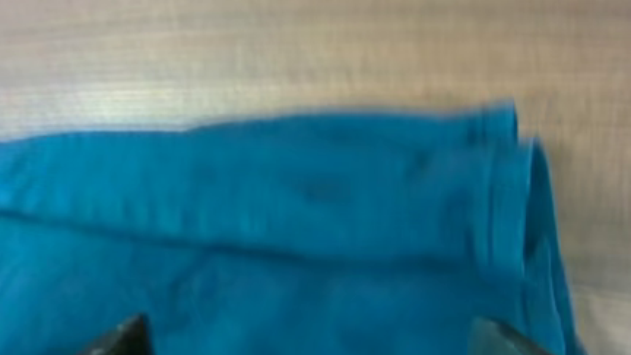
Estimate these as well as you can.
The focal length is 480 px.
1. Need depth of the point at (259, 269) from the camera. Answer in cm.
21.7 cm, roughly.
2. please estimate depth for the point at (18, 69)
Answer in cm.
Depth: 33.9 cm.
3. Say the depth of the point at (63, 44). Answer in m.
Close to 0.333 m.
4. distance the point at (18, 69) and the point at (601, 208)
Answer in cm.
Around 37.2 cm.
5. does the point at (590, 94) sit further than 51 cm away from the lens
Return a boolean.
false
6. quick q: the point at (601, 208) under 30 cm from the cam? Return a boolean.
true
